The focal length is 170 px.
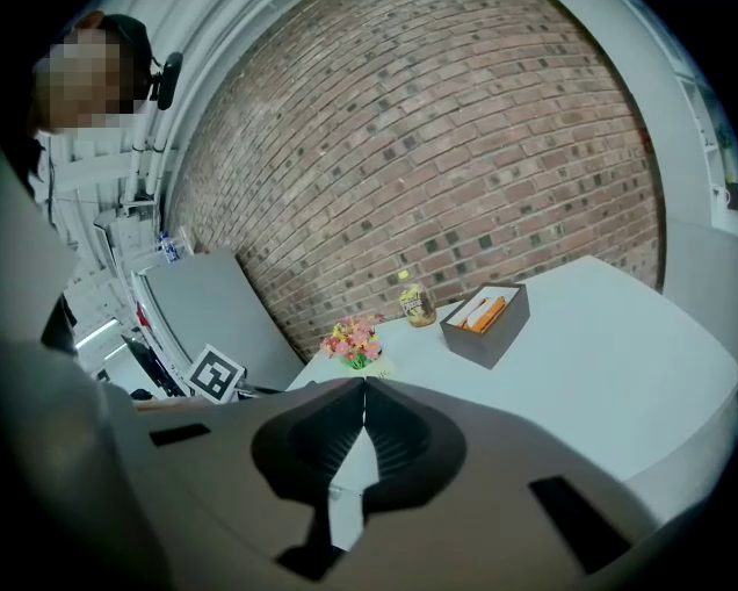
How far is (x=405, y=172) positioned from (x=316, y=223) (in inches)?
16.25

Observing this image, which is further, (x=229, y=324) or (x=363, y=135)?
(x=229, y=324)

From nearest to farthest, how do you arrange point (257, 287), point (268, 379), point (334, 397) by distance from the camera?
1. point (334, 397)
2. point (268, 379)
3. point (257, 287)

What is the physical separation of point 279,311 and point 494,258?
1153mm

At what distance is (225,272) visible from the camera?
0.83 meters

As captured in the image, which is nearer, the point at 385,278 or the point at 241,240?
the point at 385,278

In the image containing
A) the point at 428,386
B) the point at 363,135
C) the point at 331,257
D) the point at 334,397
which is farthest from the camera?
the point at 331,257

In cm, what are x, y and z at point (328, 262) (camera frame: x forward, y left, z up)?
(76.5, 17.9, 14.5)

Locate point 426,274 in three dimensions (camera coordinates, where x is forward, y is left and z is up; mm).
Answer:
(650, -220, 80)

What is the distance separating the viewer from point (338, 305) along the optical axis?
0.85 m

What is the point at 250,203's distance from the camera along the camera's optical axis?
768 mm

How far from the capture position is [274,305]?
102.9 cm

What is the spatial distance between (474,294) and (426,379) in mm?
263

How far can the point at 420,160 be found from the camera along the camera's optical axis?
48.7cm

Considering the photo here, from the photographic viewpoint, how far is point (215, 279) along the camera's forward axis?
768 mm

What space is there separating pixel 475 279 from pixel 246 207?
1.16 meters

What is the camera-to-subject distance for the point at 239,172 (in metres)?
0.70

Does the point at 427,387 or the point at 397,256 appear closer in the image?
the point at 427,387

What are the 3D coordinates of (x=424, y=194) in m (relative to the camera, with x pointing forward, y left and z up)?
(0.533, -0.188, 0.343)

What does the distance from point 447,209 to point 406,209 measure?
0.14m

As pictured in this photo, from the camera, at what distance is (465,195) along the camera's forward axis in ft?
1.61

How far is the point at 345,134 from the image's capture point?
0.51m

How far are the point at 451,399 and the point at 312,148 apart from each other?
0.85 meters
